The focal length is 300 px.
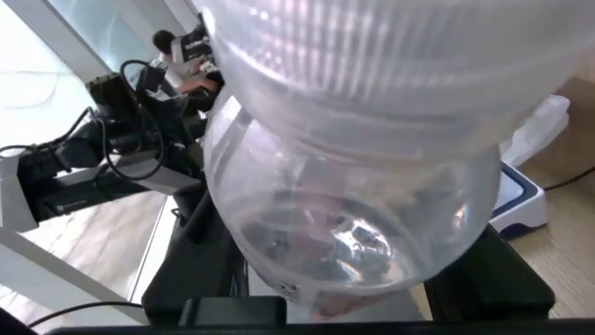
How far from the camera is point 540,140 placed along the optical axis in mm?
463

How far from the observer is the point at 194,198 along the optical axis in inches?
28.01

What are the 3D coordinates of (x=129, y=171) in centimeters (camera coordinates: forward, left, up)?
(66.6, 36.9, -1.1)

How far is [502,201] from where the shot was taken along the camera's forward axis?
0.410 meters

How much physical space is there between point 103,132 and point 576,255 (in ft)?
2.711

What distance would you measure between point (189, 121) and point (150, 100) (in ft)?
0.308

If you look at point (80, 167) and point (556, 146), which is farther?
point (80, 167)

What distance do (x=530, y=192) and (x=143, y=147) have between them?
71.1 cm

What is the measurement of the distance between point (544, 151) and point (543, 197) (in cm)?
17.5

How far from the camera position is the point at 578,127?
20.61 inches

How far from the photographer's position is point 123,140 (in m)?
0.667

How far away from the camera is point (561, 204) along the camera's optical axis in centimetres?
44.1

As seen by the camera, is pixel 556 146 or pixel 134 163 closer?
pixel 556 146

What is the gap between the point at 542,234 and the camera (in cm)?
42.3

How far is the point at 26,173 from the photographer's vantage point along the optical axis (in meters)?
0.635

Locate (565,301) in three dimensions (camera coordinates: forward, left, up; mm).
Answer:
(356, -312, -157)

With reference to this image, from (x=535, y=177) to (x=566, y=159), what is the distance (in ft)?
0.190

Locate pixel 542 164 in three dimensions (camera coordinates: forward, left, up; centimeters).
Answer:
(50.1, -40.2, 0.4)

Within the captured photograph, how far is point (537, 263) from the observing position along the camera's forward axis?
15.66 inches

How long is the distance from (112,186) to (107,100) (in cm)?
19.0
